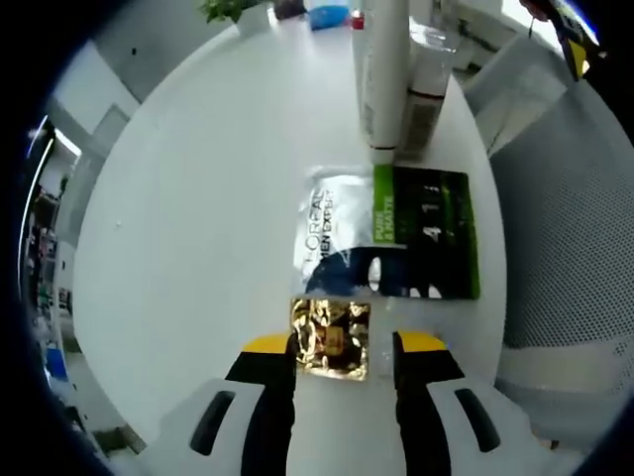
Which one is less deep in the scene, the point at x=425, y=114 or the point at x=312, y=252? point at x=425, y=114
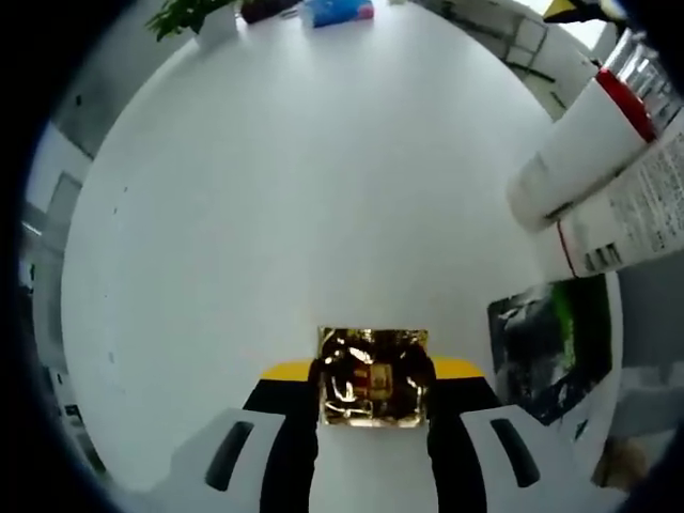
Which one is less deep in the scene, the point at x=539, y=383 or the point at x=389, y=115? point at x=539, y=383
